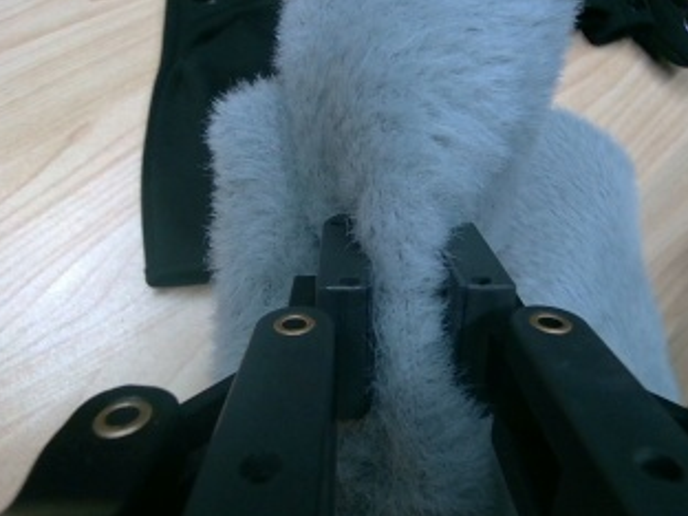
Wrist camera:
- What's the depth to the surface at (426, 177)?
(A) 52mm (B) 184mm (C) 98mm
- (C) 98mm
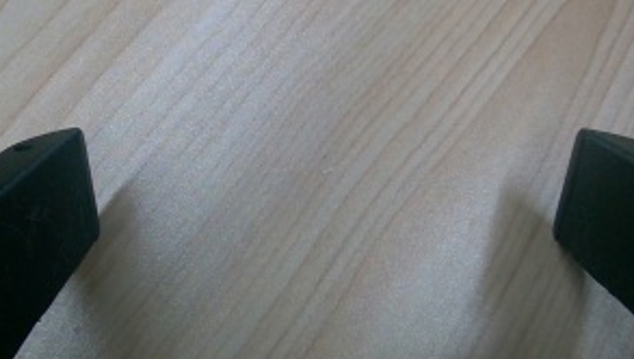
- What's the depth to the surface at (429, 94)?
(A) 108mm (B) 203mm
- (A) 108mm
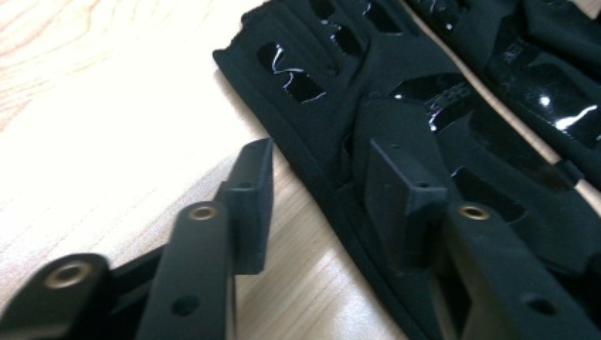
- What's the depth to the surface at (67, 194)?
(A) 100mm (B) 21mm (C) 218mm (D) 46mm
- (A) 100mm
